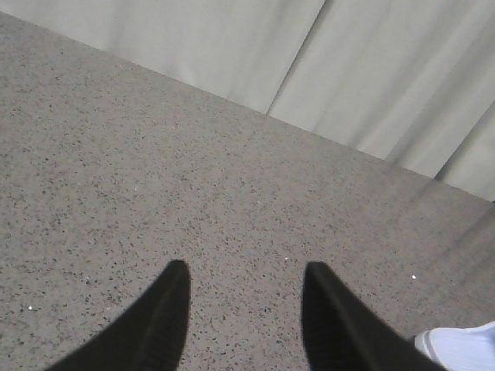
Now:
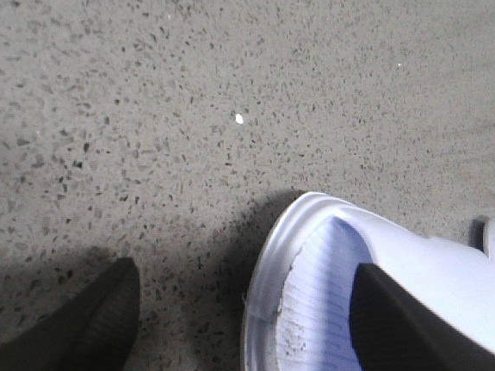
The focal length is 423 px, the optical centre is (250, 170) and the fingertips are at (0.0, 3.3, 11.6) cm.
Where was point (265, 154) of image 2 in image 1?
[194, 364]
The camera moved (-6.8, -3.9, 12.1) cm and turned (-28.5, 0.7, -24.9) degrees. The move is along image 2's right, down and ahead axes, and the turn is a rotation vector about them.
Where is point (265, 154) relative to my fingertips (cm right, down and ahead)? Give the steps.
Match in image 1: (194, 364)
Lens distortion: small
With the camera's turn undone = (194, 364) rotated by (28.5, -0.7, 24.9) degrees = (166, 109)
Disparity in x = 166 − 265 = -99 px
Pixels from centre = 166 − 250 = -84 px
Depth = (focal length × move right − pixels from centre × move ahead) / disparity = (423 × (-6.8) − (-84) × 12.1) / (-99) = (-2876.4 − (-1016.4)) / (-99) = -1860 / (-99) = 18.8 cm
Right of the camera = (x − centre x) × depth / focal length = (265 − 250) × 18.8 / 423 = 0.7 cm
Down from the camera = (y − centre y) × depth / focal length = (154 − 170) × 18.8 / 423 = -0.7 cm
From the fingertips = (right, down, depth) − fingertips = (0.7, -0.7, 18.8) − (0.0, 3.3, 11.6) = (0.7, -4.0, 7.2) cm
Between the fingers? no
